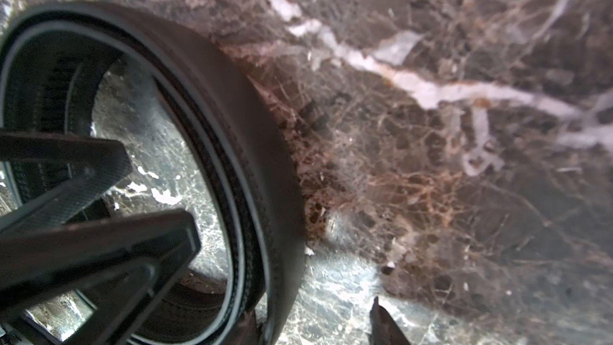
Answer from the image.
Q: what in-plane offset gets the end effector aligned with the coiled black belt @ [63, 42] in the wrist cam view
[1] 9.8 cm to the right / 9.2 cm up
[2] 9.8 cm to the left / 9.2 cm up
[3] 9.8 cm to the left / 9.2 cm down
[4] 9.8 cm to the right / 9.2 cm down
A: [2]
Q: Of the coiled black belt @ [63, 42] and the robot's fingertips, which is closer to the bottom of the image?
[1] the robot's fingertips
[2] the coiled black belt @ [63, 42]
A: [1]
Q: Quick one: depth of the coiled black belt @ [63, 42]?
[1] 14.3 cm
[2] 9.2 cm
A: [2]
